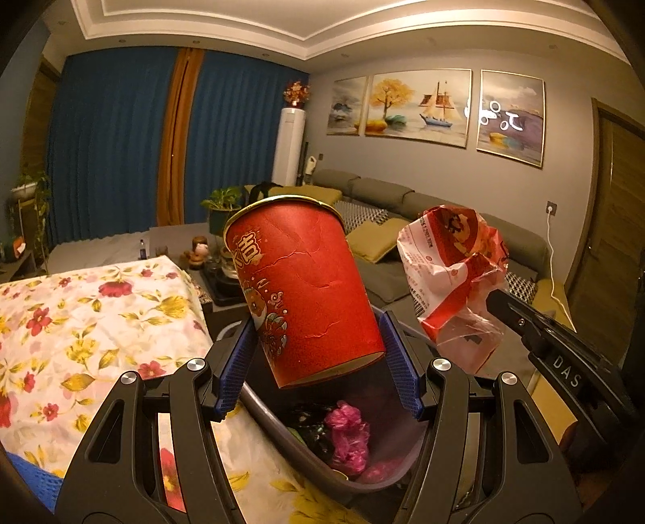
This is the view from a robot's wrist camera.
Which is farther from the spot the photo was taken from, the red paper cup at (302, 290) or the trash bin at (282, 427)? trash bin
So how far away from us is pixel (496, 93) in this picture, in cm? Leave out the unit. 130.3
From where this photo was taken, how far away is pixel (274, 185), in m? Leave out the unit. 3.021
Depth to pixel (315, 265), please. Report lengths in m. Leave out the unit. 0.101
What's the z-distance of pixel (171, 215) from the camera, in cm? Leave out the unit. 273.1
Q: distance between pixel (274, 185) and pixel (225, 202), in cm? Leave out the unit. 178.6
